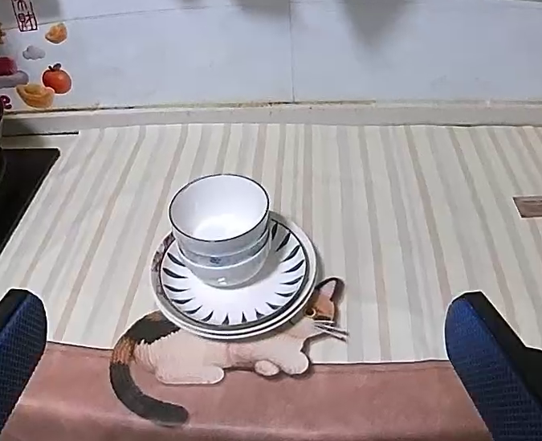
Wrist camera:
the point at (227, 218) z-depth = 617 millimeters
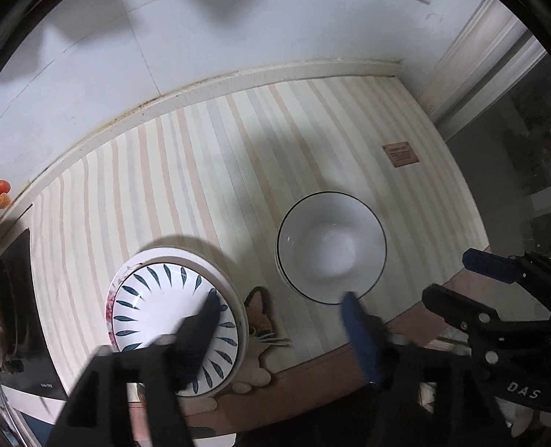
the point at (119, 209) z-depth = 314 millimeters
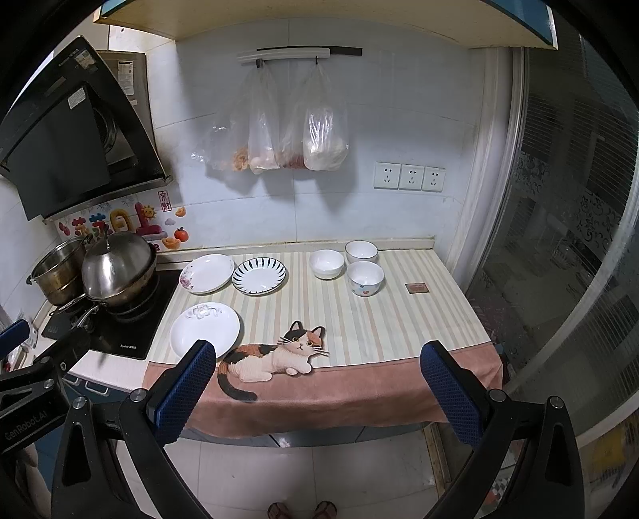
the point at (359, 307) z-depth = 727 millimeters
